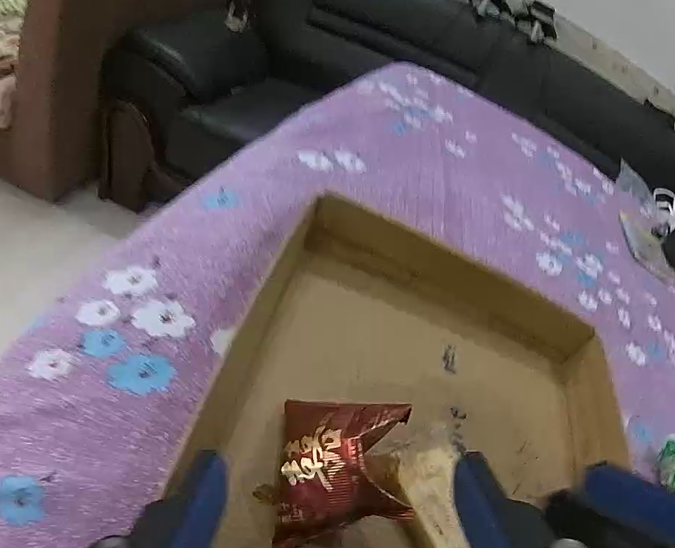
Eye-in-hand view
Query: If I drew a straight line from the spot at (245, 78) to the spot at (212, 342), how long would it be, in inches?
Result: 51.5
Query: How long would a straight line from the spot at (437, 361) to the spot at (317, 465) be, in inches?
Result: 4.5
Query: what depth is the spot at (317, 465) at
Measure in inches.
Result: 5.9
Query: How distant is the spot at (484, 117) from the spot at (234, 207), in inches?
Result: 19.1
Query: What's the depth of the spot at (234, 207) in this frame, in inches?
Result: 10.9
